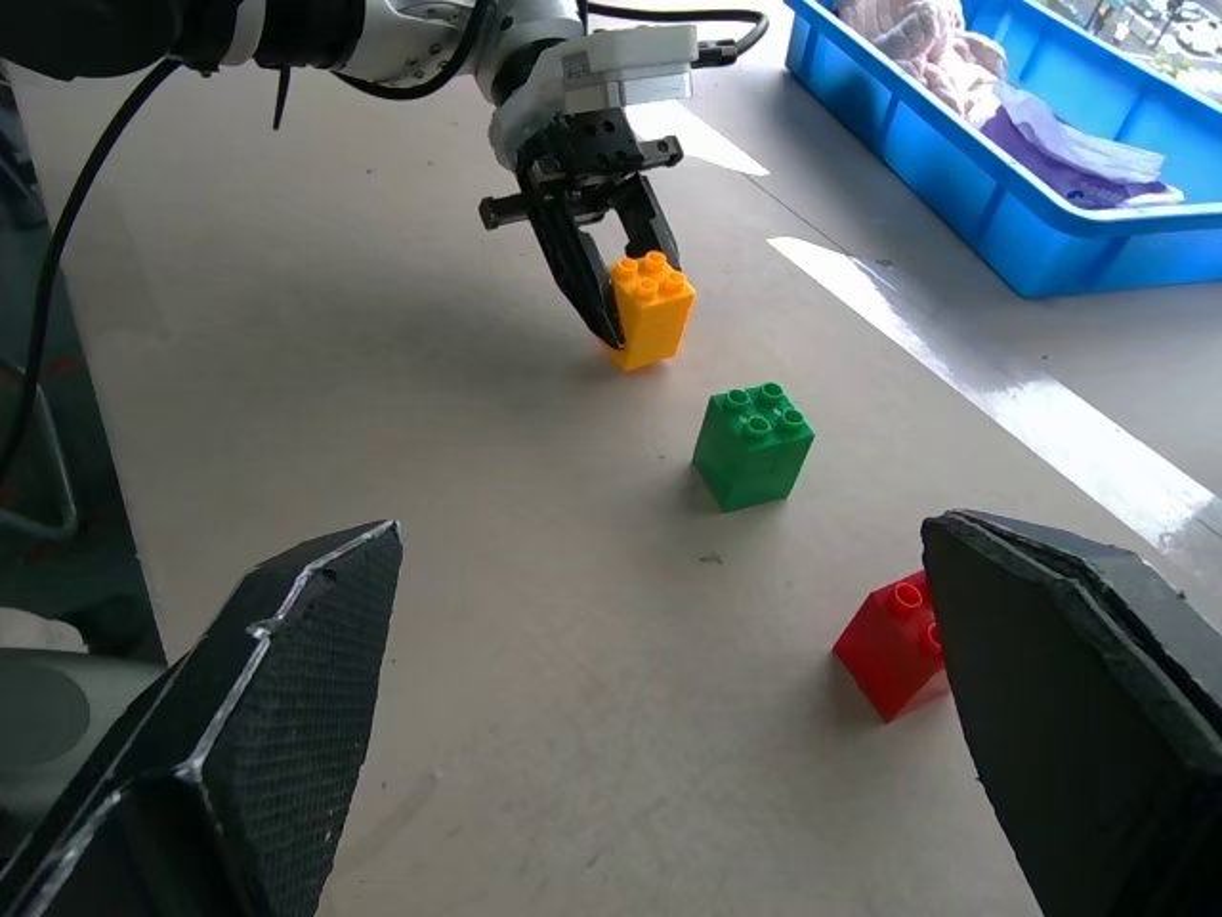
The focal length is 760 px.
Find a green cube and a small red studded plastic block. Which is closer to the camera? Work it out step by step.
Green cube: pixel (757, 438), depth ≈ 27.6 cm
Small red studded plastic block: pixel (888, 644), depth ≈ 23.5 cm
Comparison: 23.5 < 27.6
Answer: small red studded plastic block
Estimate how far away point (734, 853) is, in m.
0.21
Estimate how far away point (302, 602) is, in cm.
7.3
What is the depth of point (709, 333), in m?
0.37
